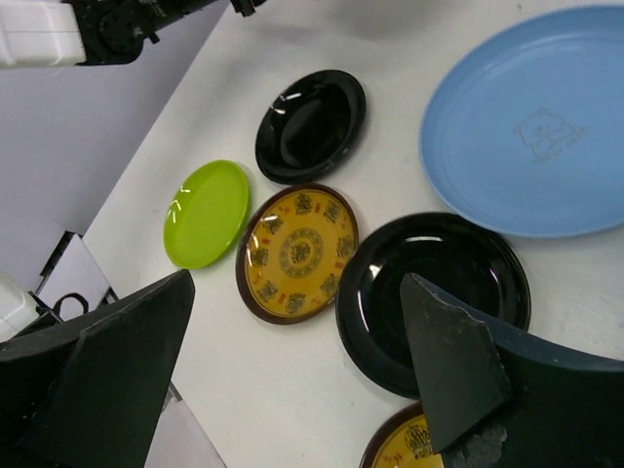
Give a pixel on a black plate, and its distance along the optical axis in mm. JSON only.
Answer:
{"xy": [448, 262], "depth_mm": 315}

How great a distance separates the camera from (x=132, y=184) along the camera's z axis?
65.6cm

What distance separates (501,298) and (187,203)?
41.3 cm

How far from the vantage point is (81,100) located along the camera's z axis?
63.1 centimetres

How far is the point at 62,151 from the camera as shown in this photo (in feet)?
2.12

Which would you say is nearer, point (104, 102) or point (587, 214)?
point (587, 214)

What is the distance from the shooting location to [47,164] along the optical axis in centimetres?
64.1

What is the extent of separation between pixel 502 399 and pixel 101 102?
75.3cm

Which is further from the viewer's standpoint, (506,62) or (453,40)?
(453,40)

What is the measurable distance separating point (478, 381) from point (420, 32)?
433 millimetres

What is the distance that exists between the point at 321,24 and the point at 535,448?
559 millimetres

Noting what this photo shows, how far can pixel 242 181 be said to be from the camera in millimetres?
480

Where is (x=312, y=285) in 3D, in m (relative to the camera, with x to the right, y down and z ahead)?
(0.000, 0.045, 0.383)

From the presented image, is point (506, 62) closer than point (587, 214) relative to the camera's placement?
No

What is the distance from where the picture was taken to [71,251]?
69.0cm

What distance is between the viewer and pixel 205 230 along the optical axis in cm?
49.8

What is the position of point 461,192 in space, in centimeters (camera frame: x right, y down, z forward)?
(12.9, -4.1, 32.8)

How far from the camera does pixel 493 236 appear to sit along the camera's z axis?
29.4cm
